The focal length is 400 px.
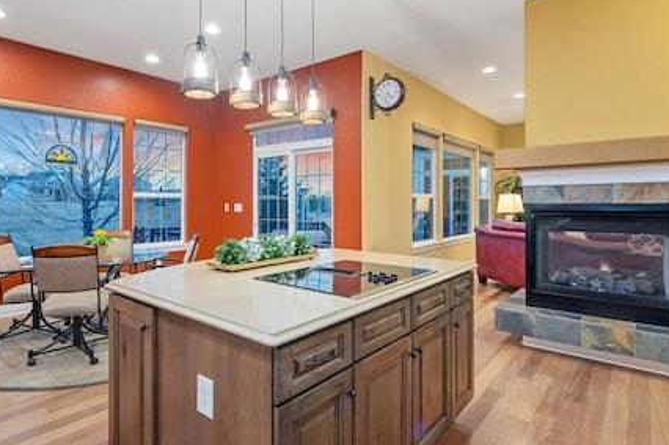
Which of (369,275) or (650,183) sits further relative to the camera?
(650,183)

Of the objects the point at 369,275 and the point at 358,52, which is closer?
the point at 369,275

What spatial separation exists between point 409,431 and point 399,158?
3.95 meters

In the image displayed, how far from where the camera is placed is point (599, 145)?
3.34 m

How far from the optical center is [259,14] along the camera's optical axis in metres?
3.60

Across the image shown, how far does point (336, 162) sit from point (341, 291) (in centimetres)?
334

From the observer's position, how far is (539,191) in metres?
3.75

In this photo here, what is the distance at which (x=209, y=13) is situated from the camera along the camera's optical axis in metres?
3.48

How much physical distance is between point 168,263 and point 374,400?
381 centimetres

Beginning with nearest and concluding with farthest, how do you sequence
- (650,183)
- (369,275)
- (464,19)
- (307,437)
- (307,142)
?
(307,437) → (369,275) → (650,183) → (464,19) → (307,142)

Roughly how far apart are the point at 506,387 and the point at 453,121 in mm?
4845

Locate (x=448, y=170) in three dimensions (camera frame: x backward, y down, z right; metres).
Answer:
(-6.93, -0.89, 1.84)

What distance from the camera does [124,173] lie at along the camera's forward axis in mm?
4868

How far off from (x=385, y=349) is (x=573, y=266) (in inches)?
109

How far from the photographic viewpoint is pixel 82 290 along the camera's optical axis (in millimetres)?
2880

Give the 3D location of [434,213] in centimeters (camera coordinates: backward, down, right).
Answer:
(-645, -17, 149)

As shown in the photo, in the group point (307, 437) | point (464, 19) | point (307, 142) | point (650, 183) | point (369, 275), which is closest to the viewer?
point (307, 437)

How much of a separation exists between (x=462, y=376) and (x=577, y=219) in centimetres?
199

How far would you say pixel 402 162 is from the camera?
542 centimetres

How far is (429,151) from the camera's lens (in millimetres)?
6285

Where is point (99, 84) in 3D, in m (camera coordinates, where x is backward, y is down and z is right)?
(-4.55, -1.74, -2.96)

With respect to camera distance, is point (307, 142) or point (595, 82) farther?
point (307, 142)

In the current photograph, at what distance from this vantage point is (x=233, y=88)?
92.2 inches
